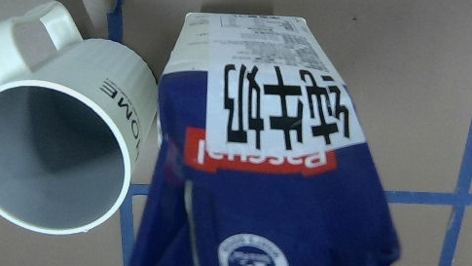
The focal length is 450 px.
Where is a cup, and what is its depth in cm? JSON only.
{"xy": [54, 137], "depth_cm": 28.5}
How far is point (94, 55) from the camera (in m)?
0.26
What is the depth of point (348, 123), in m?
0.14
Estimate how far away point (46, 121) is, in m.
0.28
